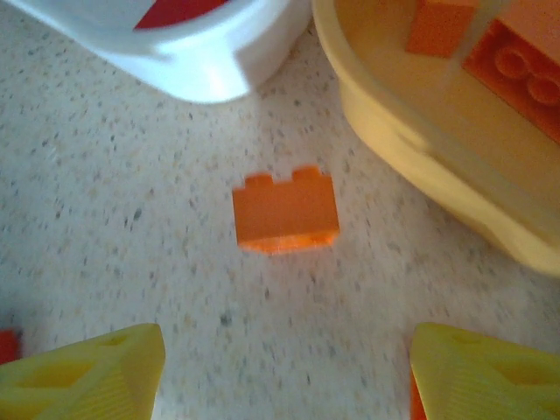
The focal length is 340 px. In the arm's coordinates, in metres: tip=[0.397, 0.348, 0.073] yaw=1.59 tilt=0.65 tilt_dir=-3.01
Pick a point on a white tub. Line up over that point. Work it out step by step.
White tub: pixel (211, 59)
Spot straight below the gripper: (297, 318)
Error right in the image ≈ -0.024 m
Error up in the image ≈ 0.089 m
Image right, in the arm's axes = (cos(yaw), sin(yaw)) = (cos(1.59), sin(1.59)) = (-0.019, 1.000)
Image up, in the arm's axes = (-sin(yaw), cos(yaw)) = (-1.000, -0.019)
Move = error right * image right + error up * image up = -0.024 * (-0.019, 1.000) + 0.089 * (-1.000, -0.019) = (-0.089, -0.026) m
Target = tip + move = (0.397, 0.348) + (-0.089, -0.026) = (0.308, 0.322) m
Distance to move = sqrt((-0.089)^2 + (-0.026)^2) = 0.093 m
Lined up before moving (within 0.02 m)? 0.093 >= 0.02, so no
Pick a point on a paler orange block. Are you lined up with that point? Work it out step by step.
Paler orange block: pixel (286, 216)
Spot straight below the gripper: (297, 318)
Error right in the image ≈ 0.001 m
Error up in the image ≈ 0.035 m
Image right, in the arm's axes = (cos(yaw), sin(yaw)) = (cos(1.59), sin(1.59)) = (-0.019, 1.000)
Image up, in the arm's axes = (-sin(yaw), cos(yaw)) = (-1.000, -0.019)
Move = error right * image right + error up * image up = 0.001 * (-0.019, 1.000) + 0.035 * (-1.000, -0.019) = (-0.035, 0.000) m
Target = tip + move = (0.397, 0.348) + (-0.035, 0.000) = (0.362, 0.348) m
Distance to move = sqrt((-0.035)^2 + 0.000^2) = 0.035 m
Lined up (within 0.02 m)? 0.035 >= 0.02, so no
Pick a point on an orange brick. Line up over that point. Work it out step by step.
Orange brick: pixel (442, 21)
Spot straight below the gripper: (297, 318)
Error right in the image ≈ 0.062 m
Error up in the image ≈ 0.116 m
Image right, in the arm's axes = (cos(yaw), sin(yaw)) = (cos(1.59), sin(1.59)) = (-0.019, 1.000)
Image up, in the arm's axes = (-sin(yaw), cos(yaw)) = (-1.000, -0.019)
Move = error right * image right + error up * image up = 0.062 * (-0.019, 1.000) + 0.116 * (-1.000, -0.019) = (-0.117, 0.060) m
Target = tip + move = (0.397, 0.348) + (-0.117, 0.060) = (0.280, 0.408) m
Distance to move = sqrt((-0.117)^2 + 0.060^2) = 0.131 m
Lined up before moving (within 0.02 m)? 0.131 >= 0.02, so no
